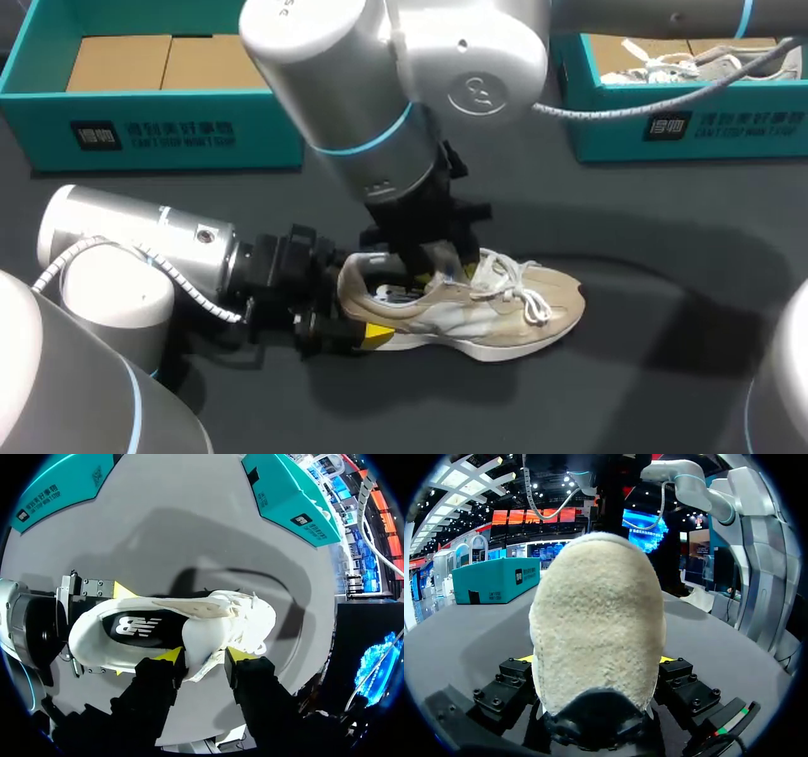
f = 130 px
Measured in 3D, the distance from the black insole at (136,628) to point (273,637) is 290 mm.
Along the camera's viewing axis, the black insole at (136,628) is 151 mm out.
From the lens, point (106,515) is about 161 mm away.
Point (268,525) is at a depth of 287 mm.
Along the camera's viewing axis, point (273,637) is 286 mm out.
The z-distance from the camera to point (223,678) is 238 mm.
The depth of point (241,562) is 254 mm.
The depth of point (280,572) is 296 mm.
